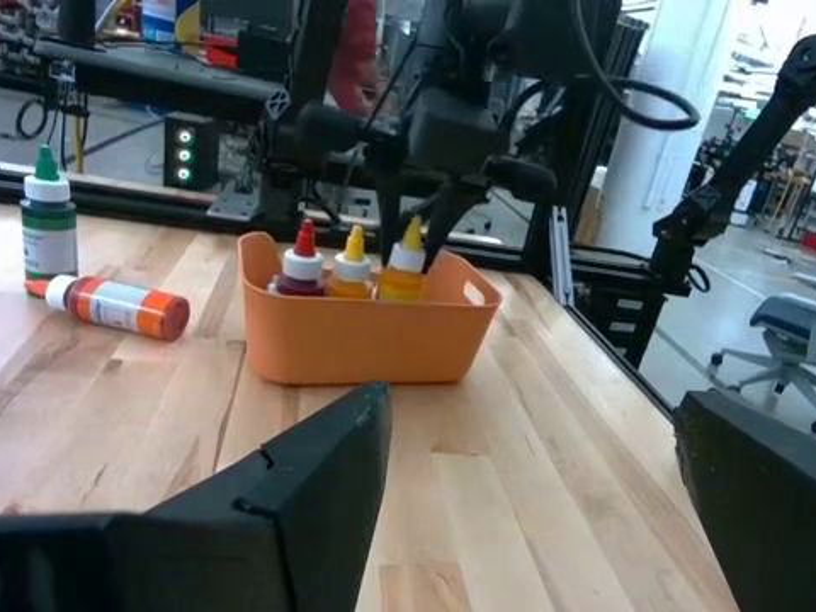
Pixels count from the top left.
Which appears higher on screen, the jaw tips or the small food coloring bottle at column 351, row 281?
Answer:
the small food coloring bottle at column 351, row 281
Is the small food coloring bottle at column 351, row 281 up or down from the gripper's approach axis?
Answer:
down
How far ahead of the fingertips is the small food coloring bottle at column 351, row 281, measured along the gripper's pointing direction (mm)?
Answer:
328 mm
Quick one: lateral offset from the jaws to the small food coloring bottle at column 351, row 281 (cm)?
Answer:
12.3 cm left
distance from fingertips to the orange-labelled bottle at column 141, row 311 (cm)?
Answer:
42.4 cm
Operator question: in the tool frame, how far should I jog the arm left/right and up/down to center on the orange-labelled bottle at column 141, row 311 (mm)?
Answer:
282 mm left / 91 mm down
